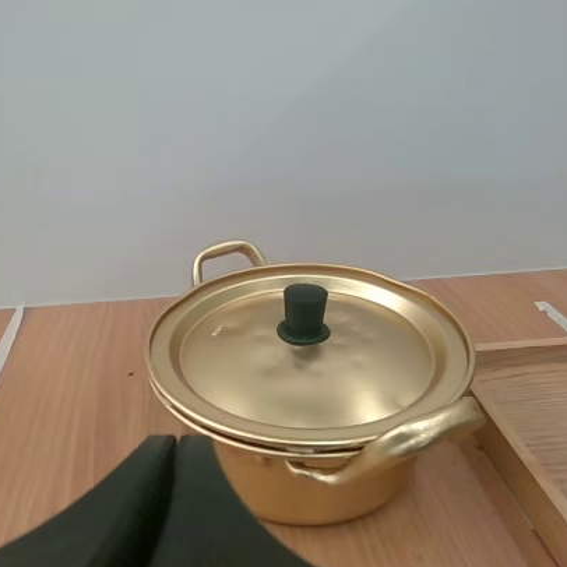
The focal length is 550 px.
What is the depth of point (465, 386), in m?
0.247
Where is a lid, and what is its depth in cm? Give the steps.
Pixel: (291, 355)
Edges: (156, 322), (464, 392)
Apparent size = sqrt((464 - 156)**2 + (392 - 322)**2) = 316 px
Actual size ~ 16.4 cm
Distance = focal length * actual size / apparent size = 550 * 16.4 / 316 = 28.5 cm
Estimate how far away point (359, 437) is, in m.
0.217
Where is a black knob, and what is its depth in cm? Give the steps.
Pixel: (303, 327)
Edges: (303, 284), (303, 345)
Apparent size = 345 - 284 = 61 px
Actual size ~ 3.1 cm
Distance = focal length * actual size / apparent size = 550 * 3.1 / 61 = 28.0 cm
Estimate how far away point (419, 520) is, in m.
0.275
